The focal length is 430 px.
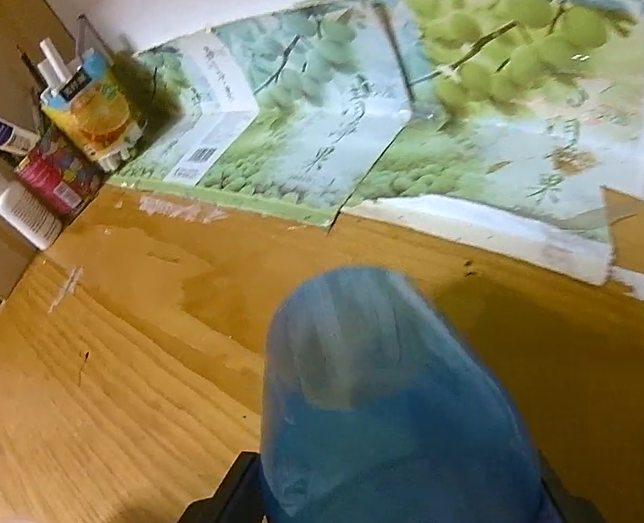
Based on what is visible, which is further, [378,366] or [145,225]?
[145,225]

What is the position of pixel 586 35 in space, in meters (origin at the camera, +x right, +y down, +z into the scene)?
(0.123, -0.123, 0.165)

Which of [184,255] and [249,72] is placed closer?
[184,255]

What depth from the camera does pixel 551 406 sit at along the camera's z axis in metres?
0.146

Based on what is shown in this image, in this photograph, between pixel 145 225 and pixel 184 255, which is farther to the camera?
pixel 145 225

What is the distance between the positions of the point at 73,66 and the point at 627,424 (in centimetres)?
53.9

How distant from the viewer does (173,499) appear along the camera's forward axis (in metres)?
0.189

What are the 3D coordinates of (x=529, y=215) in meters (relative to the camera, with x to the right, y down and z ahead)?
(0.104, -0.027, 0.202)

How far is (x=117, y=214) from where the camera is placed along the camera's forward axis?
395 mm

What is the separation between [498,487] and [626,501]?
9.6 centimetres

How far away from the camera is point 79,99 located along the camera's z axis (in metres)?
0.379

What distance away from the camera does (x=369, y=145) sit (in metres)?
0.284

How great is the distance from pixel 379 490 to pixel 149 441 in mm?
189

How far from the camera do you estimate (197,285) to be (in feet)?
0.896

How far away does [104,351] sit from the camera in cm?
28.1

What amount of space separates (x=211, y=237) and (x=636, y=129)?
0.278 metres

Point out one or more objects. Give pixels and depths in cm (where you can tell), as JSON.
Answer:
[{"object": "blue cup", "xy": [379, 446], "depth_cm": 8.0}, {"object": "table", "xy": [122, 376], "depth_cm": 25.7}, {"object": "corner bottles", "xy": [21, 206]}]

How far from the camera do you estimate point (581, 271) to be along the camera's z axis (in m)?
0.173
